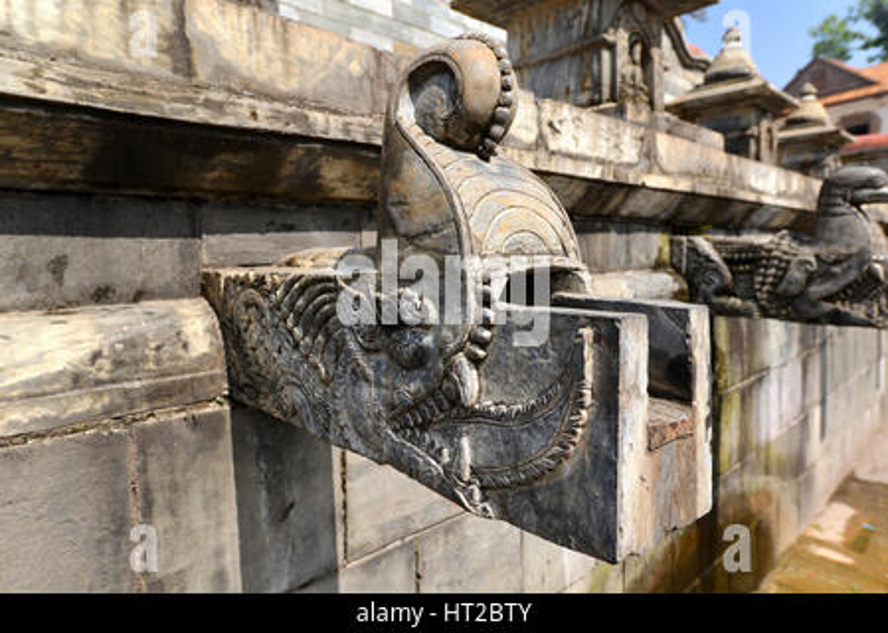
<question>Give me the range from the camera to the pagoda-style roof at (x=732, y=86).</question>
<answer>4.21m</answer>
